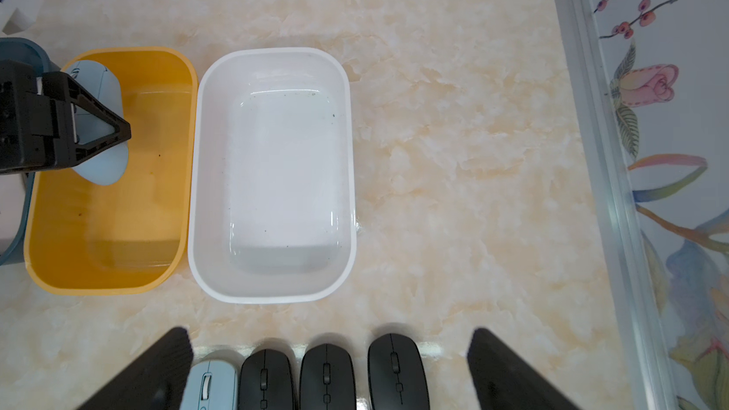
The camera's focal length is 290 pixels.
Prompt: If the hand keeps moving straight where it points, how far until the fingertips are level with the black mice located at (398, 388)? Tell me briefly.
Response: Something like 4.3 in.

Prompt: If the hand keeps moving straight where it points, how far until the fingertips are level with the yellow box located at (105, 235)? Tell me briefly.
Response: Something like 8.7 in.

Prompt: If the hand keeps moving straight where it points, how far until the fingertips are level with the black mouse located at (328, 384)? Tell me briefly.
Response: Something like 4.5 in.

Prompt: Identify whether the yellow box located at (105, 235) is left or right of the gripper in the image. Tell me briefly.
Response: My answer: left.

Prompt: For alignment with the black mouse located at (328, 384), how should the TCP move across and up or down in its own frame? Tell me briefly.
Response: Move 0.1 in to the left and 8.2 in down.

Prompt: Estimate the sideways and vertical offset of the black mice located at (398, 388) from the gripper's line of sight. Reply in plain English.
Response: 2.6 in to the right and 8.1 in down, then it's aligned.

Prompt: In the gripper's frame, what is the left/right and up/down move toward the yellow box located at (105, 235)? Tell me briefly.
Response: Go 10.6 in to the left and 4.7 in down.

